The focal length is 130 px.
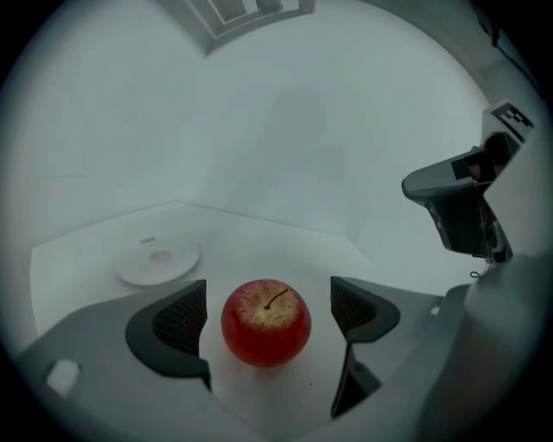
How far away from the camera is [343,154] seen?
436 millimetres

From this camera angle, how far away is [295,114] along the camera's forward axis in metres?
0.413

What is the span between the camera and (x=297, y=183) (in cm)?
48.4

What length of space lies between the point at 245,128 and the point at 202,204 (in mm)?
374

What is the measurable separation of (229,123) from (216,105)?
121 millimetres

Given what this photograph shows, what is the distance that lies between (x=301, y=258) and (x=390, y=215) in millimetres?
494

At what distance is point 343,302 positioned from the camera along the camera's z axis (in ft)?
0.270

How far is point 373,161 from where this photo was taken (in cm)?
42.6

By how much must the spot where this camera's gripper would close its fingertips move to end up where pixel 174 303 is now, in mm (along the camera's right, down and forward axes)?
(-65, -6, -56)

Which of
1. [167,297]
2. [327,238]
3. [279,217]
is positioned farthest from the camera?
[279,217]

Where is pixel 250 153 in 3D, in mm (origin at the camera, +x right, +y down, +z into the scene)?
(-103, -259, 469)

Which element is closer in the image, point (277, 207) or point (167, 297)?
point (167, 297)

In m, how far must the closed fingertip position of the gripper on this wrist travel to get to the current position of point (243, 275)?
0.128

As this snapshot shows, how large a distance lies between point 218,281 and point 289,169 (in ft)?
1.417

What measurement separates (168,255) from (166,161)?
50.0cm

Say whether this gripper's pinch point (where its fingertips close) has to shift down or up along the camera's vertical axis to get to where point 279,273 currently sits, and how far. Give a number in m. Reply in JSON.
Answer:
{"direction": "down", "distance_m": 0.047}

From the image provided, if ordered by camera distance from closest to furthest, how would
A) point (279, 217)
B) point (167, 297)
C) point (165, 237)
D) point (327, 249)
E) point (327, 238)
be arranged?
point (167, 297), point (165, 237), point (327, 249), point (327, 238), point (279, 217)

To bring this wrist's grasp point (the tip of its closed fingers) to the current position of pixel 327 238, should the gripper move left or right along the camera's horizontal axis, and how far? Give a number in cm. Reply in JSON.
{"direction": "right", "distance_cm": 17.6}

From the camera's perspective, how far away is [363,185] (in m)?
0.455

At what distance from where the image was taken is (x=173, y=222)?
1.124 feet

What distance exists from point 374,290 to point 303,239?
13.81 inches

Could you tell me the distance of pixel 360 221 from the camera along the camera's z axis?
0.495m

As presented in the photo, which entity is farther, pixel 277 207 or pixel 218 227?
pixel 277 207

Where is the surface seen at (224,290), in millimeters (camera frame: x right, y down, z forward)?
(-77, 105, 171)

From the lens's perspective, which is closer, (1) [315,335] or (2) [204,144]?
(1) [315,335]

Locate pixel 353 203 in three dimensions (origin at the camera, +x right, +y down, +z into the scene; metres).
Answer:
(0.311, -0.066, 0.479)

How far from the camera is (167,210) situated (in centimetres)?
42.3
